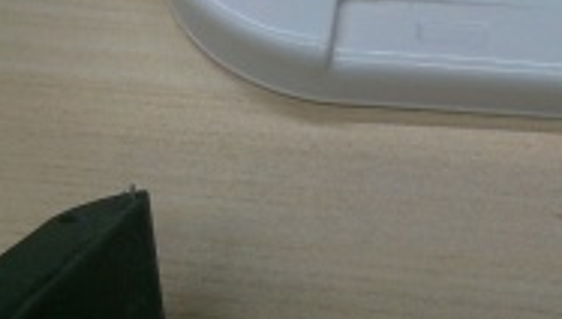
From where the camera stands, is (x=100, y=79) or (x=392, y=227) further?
(x=100, y=79)

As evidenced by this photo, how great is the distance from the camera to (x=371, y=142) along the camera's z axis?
0.360ft

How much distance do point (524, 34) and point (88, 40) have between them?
0.262ft

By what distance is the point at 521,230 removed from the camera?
0.320 feet

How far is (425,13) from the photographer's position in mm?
108

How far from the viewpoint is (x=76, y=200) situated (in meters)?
0.115

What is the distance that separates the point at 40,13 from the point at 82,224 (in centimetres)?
7.4

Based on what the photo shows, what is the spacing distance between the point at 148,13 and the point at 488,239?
7.7cm

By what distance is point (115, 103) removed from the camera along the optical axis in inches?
4.84

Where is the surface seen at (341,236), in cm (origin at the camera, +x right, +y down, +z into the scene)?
(1.0, 1.2, 10.3)

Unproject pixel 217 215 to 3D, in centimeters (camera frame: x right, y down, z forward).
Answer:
(-0.9, 0.9, 10.8)

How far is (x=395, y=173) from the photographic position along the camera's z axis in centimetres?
10.6

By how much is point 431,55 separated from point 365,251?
3.3 cm

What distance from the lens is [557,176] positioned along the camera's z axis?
0.330 feet

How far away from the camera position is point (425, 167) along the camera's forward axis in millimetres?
106

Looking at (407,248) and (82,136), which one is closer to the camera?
(407,248)

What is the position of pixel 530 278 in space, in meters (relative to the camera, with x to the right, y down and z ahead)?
(0.038, 0.018, 0.094)

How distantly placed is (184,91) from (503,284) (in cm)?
6.5

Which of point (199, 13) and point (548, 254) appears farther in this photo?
point (199, 13)

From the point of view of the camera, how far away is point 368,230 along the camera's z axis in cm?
10.2

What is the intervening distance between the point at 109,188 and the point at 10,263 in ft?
0.153
